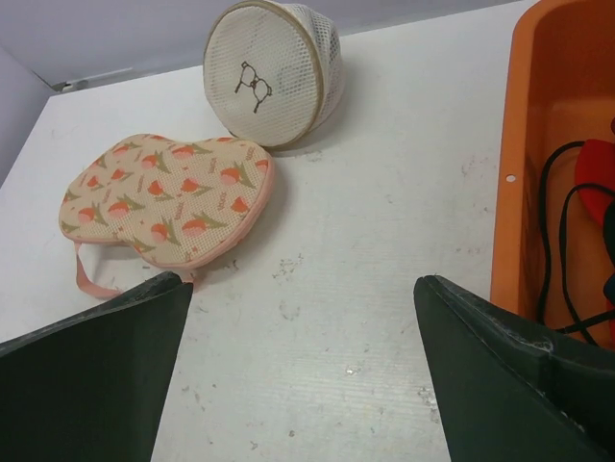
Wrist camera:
- Compared with the spot now at the image centre, does the orange bin at [584, 40] slip out of the picture later or earlier when the camera turns left?
- earlier
- The orange bin at [584, 40] would end up on which side, left or right, if the picture were turned through 360°?
- right
